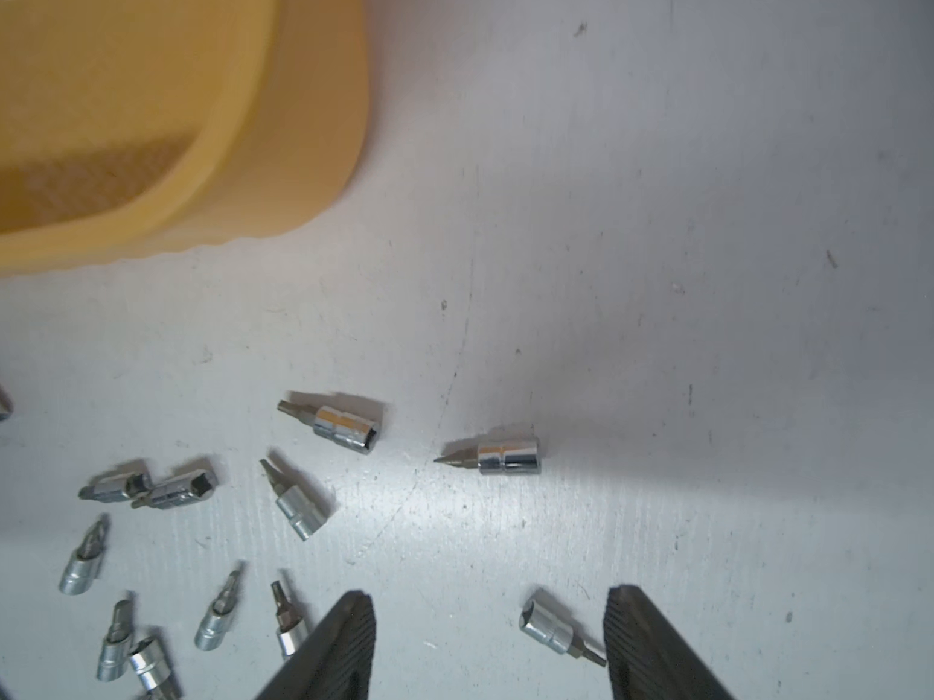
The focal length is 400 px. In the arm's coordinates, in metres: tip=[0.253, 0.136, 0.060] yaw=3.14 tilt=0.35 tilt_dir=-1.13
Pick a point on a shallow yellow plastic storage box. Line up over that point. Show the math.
Shallow yellow plastic storage box: at (78, 127)
Going straight down, the gripper lands at: (486, 496)
Gap right in the image ≈ -0.147 m
Gap up in the image ≈ 0.120 m
Image right, in the arm's axes = (cos(yaw), sin(yaw)) = (cos(3.14), sin(3.14)) = (-1.000, 0.002)
Image up, in the arm's axes = (-sin(yaw), cos(yaw)) = (-0.002, -1.000)
Move = gap right × image right + gap up × image up = -0.147 × (-1.000, 0.002) + 0.120 × (-0.002, -1.000) = (0.147, -0.120) m
Goal = tip + move = (0.253, 0.136) + (0.147, -0.120) = (0.400, 0.016) m
Distance to move = √(0.147² + (-0.120)²) = 0.190 m
Lined up before moving (within 0.02 m)? 0.190 ≥ 0.02, so no
